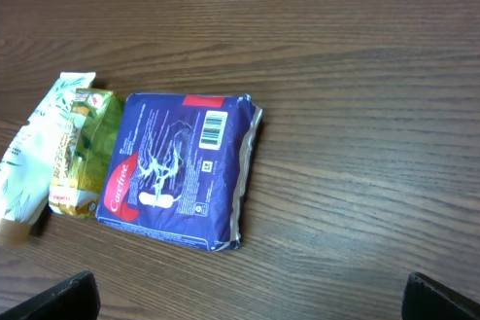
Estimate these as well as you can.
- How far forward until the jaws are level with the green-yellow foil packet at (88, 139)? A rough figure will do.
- About 220mm
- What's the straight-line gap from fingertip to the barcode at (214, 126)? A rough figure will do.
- About 181mm
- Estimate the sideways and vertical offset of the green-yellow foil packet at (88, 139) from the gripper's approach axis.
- Left: 158mm; down: 26mm
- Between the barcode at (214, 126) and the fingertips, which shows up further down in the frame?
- The fingertips
